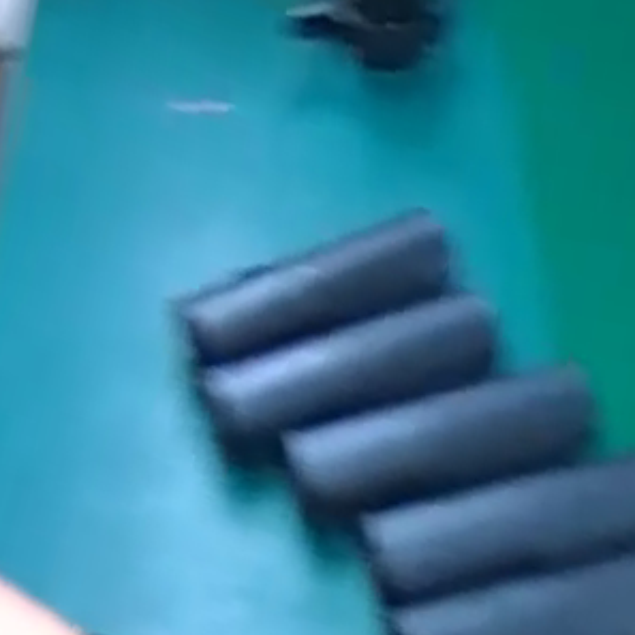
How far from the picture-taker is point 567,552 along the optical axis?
684mm

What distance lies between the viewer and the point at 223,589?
2.304 feet

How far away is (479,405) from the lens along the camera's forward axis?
718mm

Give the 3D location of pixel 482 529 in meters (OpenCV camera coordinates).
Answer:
(0.082, 0.105, 0.673)

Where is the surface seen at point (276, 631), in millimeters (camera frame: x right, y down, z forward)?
(-20, 157, 679)

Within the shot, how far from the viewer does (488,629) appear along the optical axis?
63.7 cm

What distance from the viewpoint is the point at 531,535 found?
0.679 meters

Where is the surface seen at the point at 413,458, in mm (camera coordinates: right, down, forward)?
(50, 74, 707)

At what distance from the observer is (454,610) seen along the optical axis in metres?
0.634

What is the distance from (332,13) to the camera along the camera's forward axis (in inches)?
36.30

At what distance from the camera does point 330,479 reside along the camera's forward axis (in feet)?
2.317

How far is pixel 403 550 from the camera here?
660 millimetres
